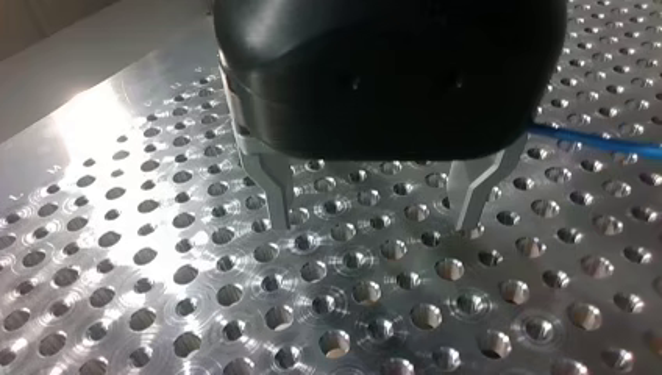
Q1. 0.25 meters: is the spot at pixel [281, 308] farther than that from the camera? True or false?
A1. false

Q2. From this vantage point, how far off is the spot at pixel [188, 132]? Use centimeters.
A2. about 23.3 centimeters

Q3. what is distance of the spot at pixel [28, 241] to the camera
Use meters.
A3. about 0.188 meters

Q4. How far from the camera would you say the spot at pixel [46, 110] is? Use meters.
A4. about 1.711 meters

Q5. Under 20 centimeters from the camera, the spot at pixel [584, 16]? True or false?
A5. false

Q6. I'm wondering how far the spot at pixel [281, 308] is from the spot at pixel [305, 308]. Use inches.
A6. about 0.3 inches

